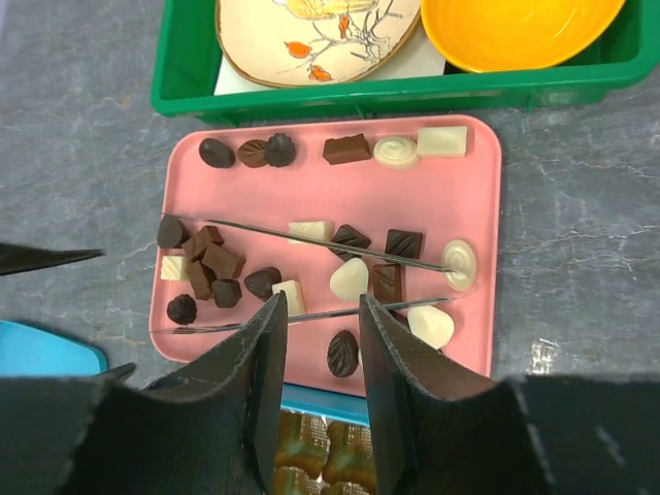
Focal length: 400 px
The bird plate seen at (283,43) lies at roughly 356mm from the camera.
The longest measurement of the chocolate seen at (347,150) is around 38mm.
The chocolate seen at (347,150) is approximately 20mm in width.
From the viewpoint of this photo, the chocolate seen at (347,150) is 327mm away.
